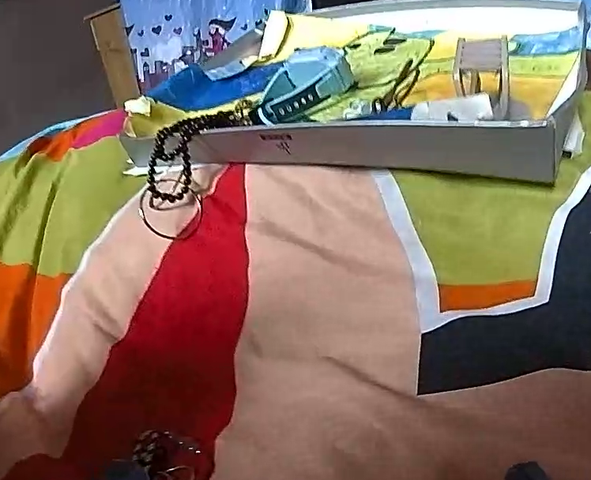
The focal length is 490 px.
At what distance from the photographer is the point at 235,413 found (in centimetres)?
22.9

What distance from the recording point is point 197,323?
28.2 cm

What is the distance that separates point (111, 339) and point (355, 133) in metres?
0.20

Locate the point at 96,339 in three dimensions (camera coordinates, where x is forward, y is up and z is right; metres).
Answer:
(0.302, -0.062, -0.134)

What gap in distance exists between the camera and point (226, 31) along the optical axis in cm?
118.9

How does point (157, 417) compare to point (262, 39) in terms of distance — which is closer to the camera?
point (157, 417)

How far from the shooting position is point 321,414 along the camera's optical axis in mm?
207

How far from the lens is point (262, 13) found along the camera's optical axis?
109.9 centimetres

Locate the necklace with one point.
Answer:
[173, 165]

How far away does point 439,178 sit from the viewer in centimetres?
26.5

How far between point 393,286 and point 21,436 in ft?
0.79

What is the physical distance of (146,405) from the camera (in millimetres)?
252

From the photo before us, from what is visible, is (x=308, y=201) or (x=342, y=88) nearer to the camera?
(x=308, y=201)

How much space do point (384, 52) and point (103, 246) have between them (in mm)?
291

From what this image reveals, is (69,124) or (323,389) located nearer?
(323,389)

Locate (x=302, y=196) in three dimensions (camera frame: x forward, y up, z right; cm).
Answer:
(30.9, 2.8, 0.4)

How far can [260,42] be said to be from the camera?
52.0 centimetres

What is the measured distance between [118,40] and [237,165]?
1.54m
